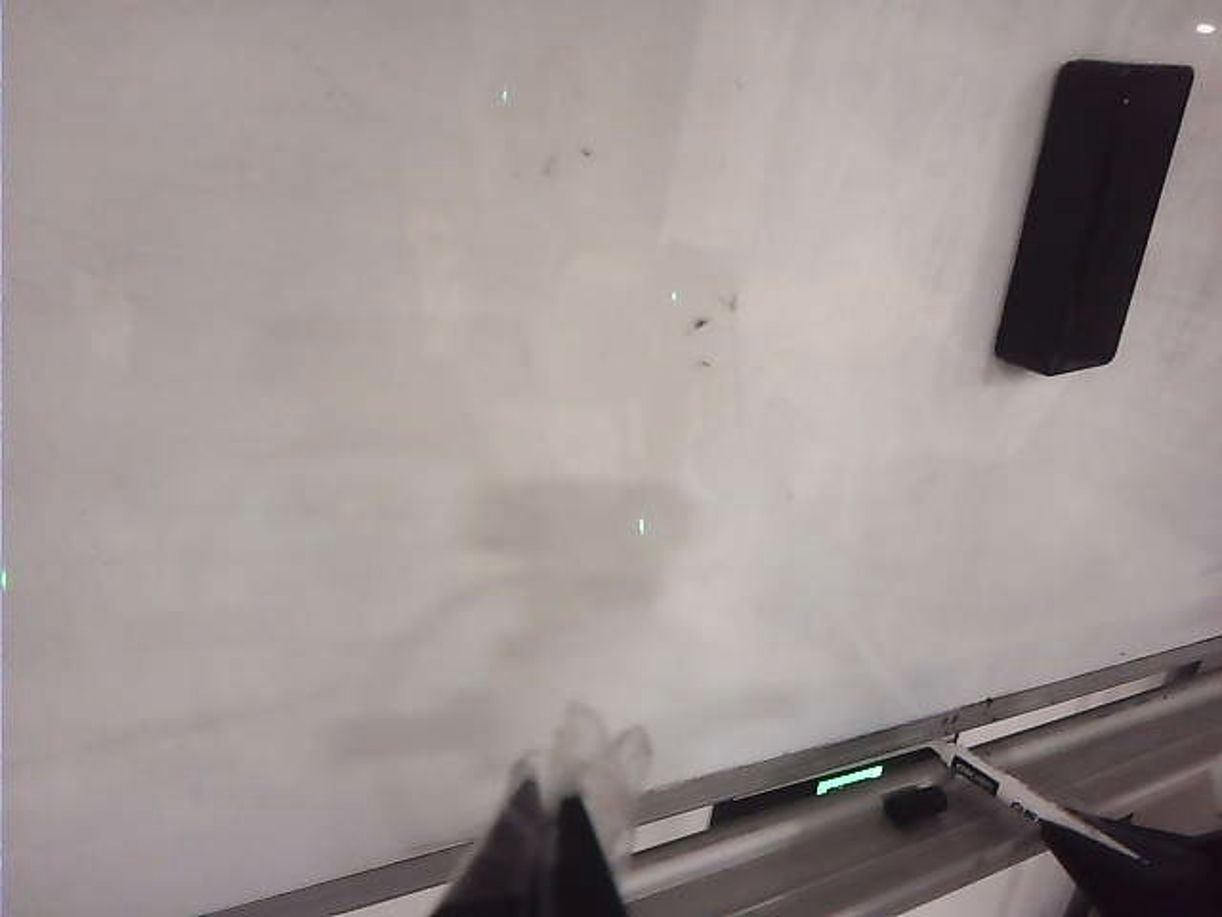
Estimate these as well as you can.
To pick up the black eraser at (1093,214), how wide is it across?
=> 5.2 cm
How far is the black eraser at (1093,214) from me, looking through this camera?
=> 34.7 cm
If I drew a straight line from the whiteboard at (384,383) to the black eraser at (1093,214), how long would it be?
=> 28.4 cm
